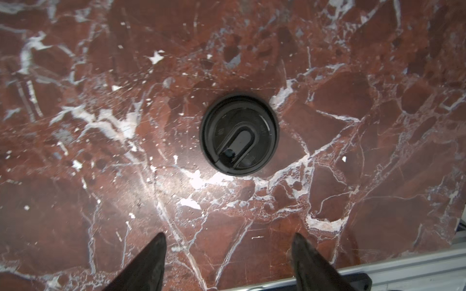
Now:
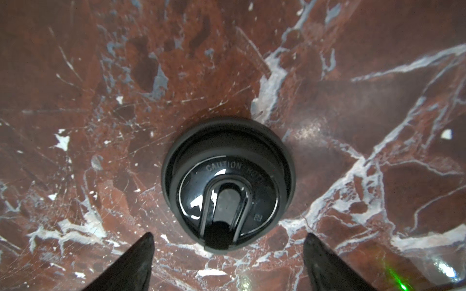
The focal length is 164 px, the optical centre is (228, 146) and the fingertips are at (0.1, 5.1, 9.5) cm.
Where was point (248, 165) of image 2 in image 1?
[262, 123]
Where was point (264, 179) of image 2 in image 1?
[266, 135]
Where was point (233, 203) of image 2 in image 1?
[245, 141]
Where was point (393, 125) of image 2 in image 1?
[325, 142]
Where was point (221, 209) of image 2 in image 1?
[237, 142]
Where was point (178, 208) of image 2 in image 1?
[213, 131]
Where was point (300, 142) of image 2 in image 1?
[285, 130]
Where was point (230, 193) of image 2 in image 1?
[247, 134]
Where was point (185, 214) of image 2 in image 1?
[214, 136]
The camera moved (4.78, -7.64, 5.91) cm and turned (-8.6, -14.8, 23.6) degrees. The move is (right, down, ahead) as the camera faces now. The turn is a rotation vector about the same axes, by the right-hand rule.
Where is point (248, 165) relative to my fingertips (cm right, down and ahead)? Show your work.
Same point in image 1: (262, 123)
Lens distortion: small
Without the rotation = (262, 123) rotated by (8.6, 14.8, -23.6) degrees = (291, 72)
Parallax in y = 72 - 165 = -93 px
Pixels from centre = 72 - 146 = -74 px
Depth = (focal length * move down - pixels from centre * move ahead) / parallax = (164 * (-7.64) - (-74) * 5.91) / (-93) = (-1252.96 - (-437.34)) / (-93) = -815.62 / (-93) = 8.8 cm
Right of the camera = (x - centre x) * depth / focal length = (248 - 228) * 8.8 / 164 = 1.1 cm
Down from the camera = (y - centre y) * depth / focal length = (165 - 146) * 8.8 / 164 = 1.0 cm
From the fingertips = (right, down, depth) - fingertips = (1.1, 1.0, 8.8) - (0.1, 5.1, 9.5) = (1.0, -4.1, -0.7) cm
If I closed now, would that point be between the fingertips? no
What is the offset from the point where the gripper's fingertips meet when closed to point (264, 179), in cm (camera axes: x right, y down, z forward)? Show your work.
Same point in image 1: (266, 135)
Lens distortion: small
Without the rotation = (266, 135) rotated by (8.6, 14.8, -23.6) degrees = (301, 82)
Parallax in y = 82 - 179 = -97 px
Pixels from centre = 82 - 146 = -64 px
Depth = (focal length * move down - pixels from centre * move ahead) / parallax = (164 * (-7.64) - (-64) * 5.91) / (-97) = (-1252.96 - (-378.24)) / (-97) = -874.72 / (-97) = 9.0 cm
Right of the camera = (x - centre x) * depth / focal length = (264 - 228) * 9.0 / 164 = 2.0 cm
Down from the camera = (y - centre y) * depth / focal length = (179 - 146) * 9.0 / 164 = 1.8 cm
From the fingertips = (right, down, depth) - fingertips = (2.0, 1.8, 9.0) - (0.1, 5.1, 9.5) = (1.9, -3.3, -0.5) cm
If I closed now, would that point be between the fingertips? no
